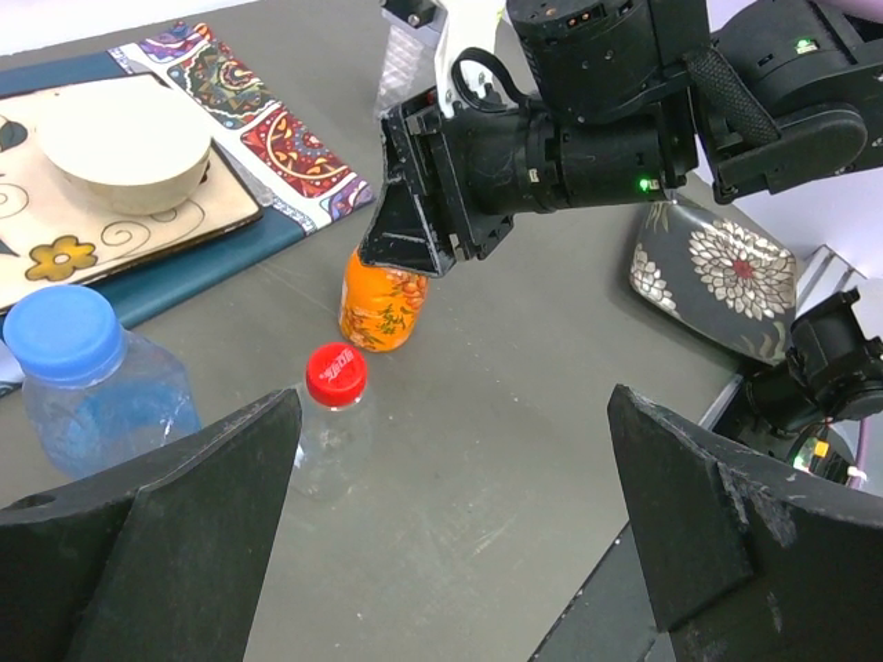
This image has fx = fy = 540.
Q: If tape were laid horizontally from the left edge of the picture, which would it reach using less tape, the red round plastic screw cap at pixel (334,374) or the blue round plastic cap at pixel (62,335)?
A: the blue round plastic cap
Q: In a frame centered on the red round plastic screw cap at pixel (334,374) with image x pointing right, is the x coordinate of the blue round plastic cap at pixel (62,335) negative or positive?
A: negative
